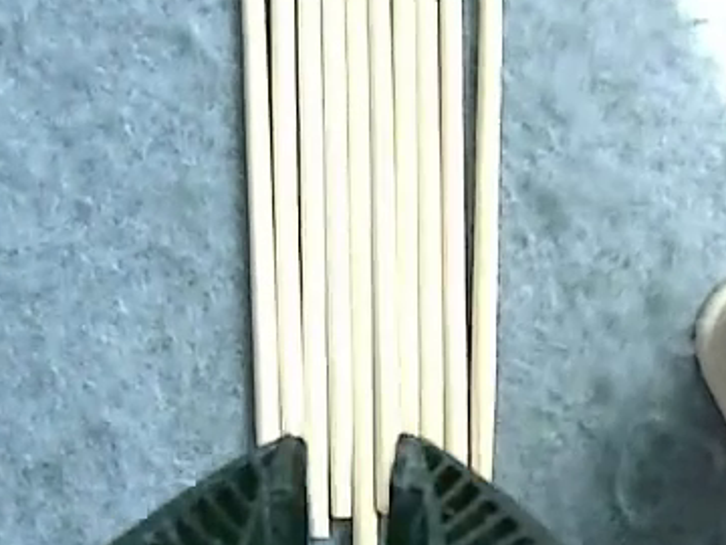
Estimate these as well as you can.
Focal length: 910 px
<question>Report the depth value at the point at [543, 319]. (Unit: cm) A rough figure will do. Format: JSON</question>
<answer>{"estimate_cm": 22}</answer>
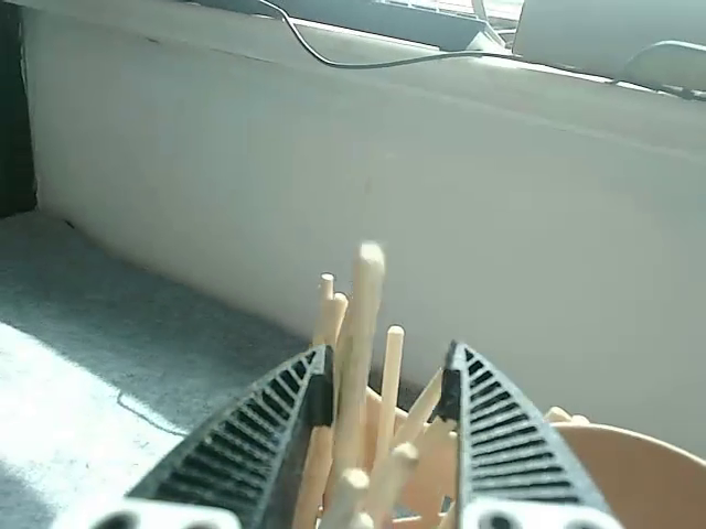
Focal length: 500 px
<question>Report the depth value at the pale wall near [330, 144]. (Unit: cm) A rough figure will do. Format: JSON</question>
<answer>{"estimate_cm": 41}</answer>
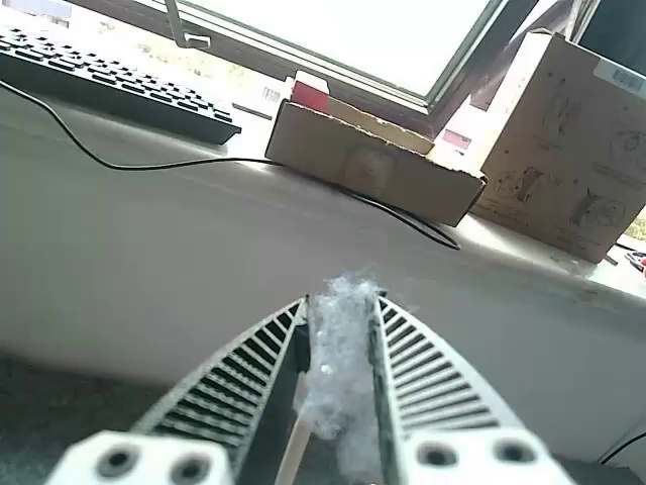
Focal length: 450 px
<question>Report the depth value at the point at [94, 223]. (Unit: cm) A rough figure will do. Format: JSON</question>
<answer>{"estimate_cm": 38}</answer>
